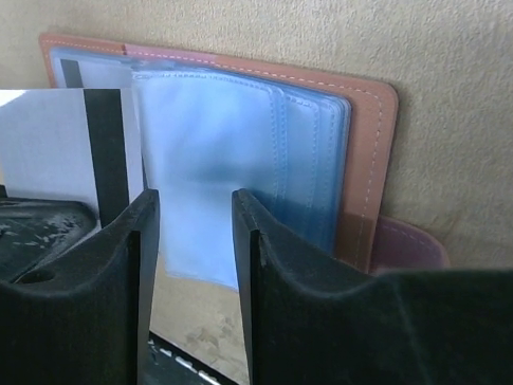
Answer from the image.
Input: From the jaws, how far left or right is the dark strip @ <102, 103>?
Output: 3.5 cm left
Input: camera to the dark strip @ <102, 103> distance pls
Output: around 15.6 cm
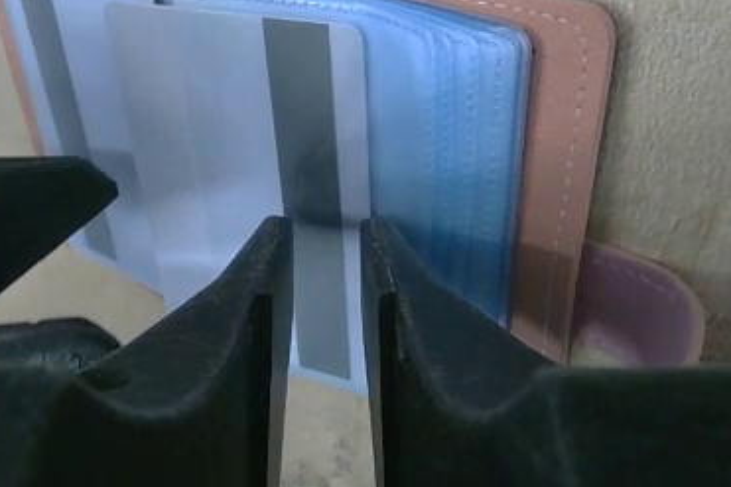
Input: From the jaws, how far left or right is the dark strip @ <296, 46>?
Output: 0.6 cm left
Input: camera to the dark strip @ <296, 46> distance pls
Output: around 13.9 cm
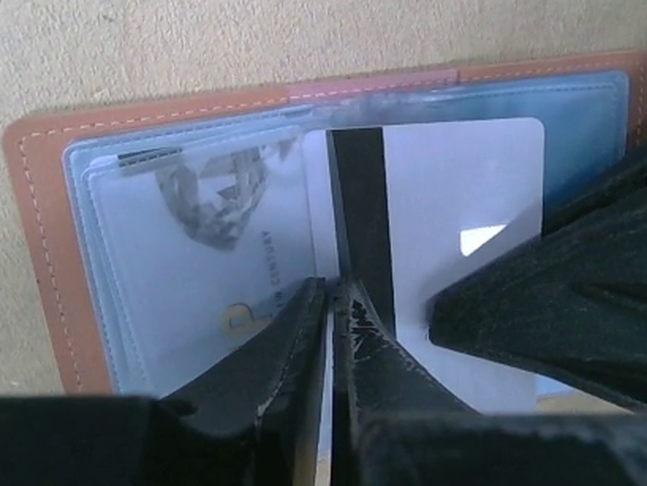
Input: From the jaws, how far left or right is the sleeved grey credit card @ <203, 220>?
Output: 2.8 cm left
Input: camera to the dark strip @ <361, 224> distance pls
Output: around 14.8 cm
